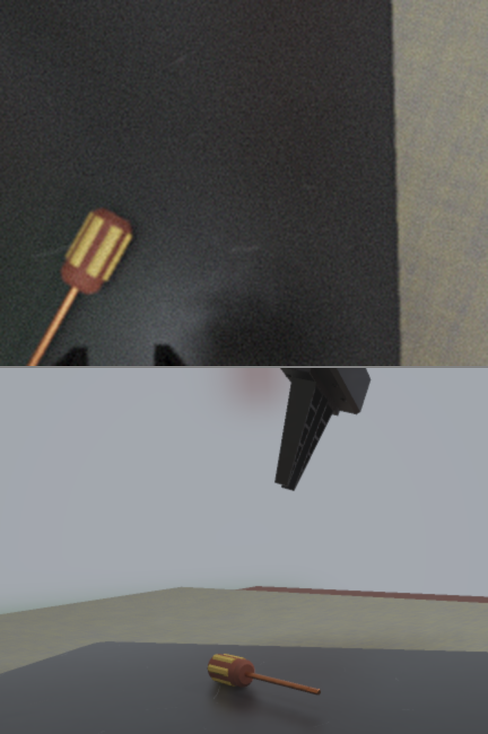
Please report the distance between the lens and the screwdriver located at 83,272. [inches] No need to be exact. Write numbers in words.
eleven inches
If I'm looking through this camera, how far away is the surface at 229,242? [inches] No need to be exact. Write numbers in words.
twelve inches
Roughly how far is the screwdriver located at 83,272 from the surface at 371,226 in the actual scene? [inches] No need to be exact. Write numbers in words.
six inches
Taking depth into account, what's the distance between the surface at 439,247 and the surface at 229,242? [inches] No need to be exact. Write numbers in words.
four inches
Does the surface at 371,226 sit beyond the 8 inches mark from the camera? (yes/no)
yes
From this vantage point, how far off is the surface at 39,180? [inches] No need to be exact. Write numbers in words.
twelve inches
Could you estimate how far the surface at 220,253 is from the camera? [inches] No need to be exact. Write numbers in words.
eleven inches
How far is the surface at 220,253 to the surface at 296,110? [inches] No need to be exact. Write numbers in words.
three inches
